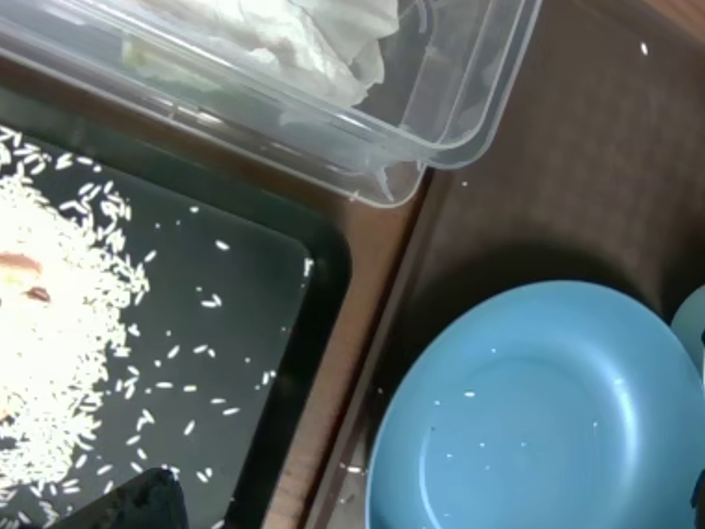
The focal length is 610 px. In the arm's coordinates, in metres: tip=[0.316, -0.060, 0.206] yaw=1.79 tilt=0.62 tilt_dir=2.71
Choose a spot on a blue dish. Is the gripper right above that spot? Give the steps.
Blue dish: pixel (546, 450)
Spot straight below the gripper: (260, 364)
Error right in the picture ≈ 0.156 m
Error up in the picture ≈ -0.052 m
Picture right, in the arm's axes = (cos(yaw), sin(yaw)) = (cos(1.79), sin(1.79)) = (-0.217, 0.976)
Picture up, in the arm's axes = (-sin(yaw), cos(yaw)) = (-0.976, -0.217)
Move = error right × picture right + error up × picture up = 0.156 × (-0.217, 0.976) + (-0.052) × (-0.976, -0.217) = (0.017, 0.164) m
Goal = tip + move = (0.316, -0.060) + (0.017, 0.164) = (0.333, 0.104) m
Distance to move = √(0.017² + 0.164²) = 0.165 m
Lined up (within 0.02 m)? 0.165 ≥ 0.02, so no
